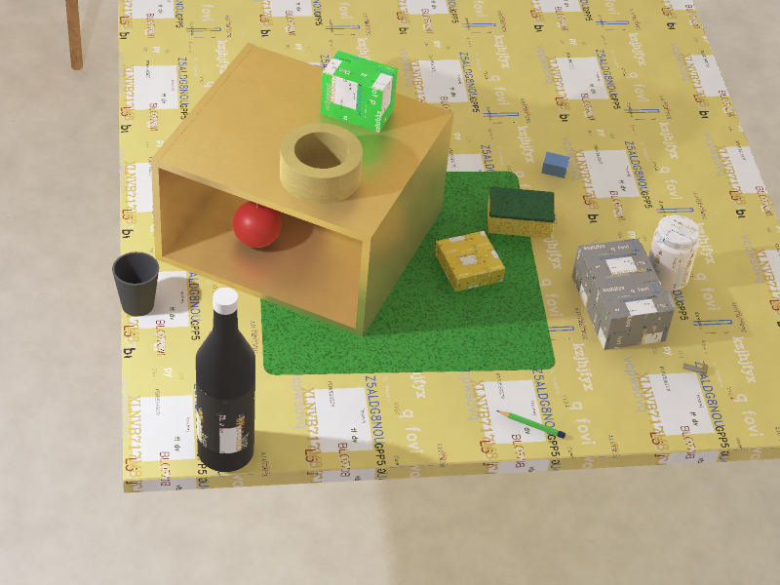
Operator: The jar at column 674, row 251: more than 4 m from the lens or not? Answer yes or no.
Robot: no
Operator: Estimate how far from the lens the cup at column 136, row 282 is.
Robot: 2.44 m
Operator: depth from camera for the box at column 622, row 293
Robot: 2.43 m
Operator: I'd like the distance from the camera to the sponge at column 521, row 213.
Robot: 2.57 m
